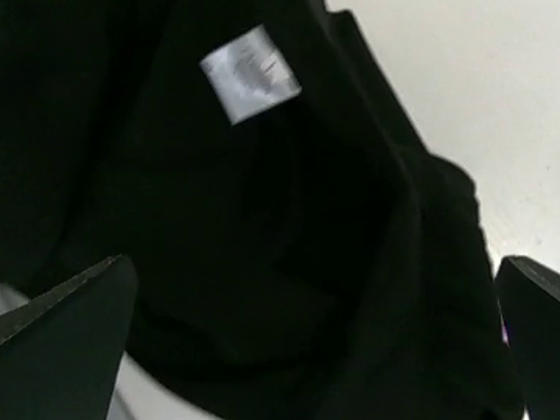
For this image, determine the depth of the spot at pixel (x=548, y=153). About 317 millimetres.
How far does the spot at pixel (x=381, y=16) lie from the point of view of this shot? About 337 millimetres.
What distance is there between the spot at pixel (x=526, y=227) and the spot at pixel (x=167, y=70)? About 200 millimetres.
Out of the spot at pixel (x=526, y=227) and the spot at pixel (x=167, y=70), which is closer in? The spot at pixel (x=167, y=70).
In this picture, how far from the camera is the spot at pixel (x=159, y=221)? About 286 millimetres.
